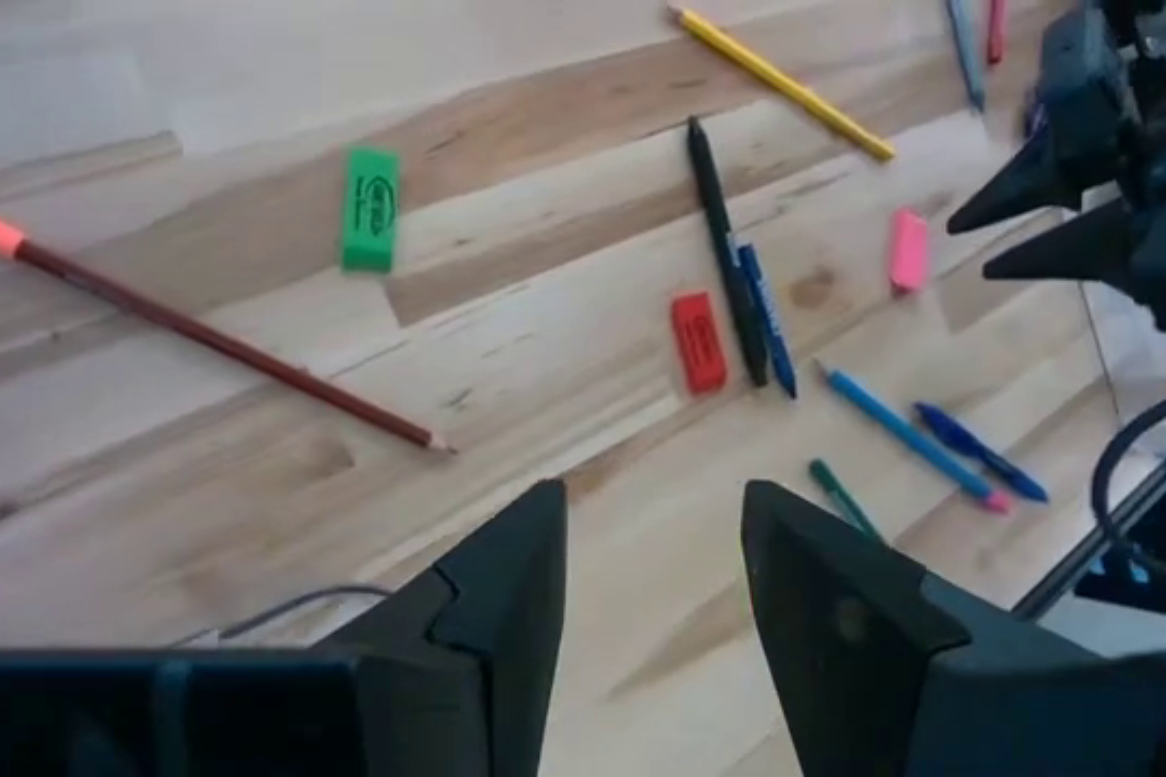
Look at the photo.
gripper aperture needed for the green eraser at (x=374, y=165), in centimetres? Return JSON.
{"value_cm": 2.0}
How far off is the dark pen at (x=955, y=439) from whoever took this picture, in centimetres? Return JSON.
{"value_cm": 43.5}
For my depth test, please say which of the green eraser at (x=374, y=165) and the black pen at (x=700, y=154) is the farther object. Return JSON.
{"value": "black pen"}
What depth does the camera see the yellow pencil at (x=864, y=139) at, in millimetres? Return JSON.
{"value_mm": 414}
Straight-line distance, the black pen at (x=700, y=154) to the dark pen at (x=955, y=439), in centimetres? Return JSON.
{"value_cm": 23.9}
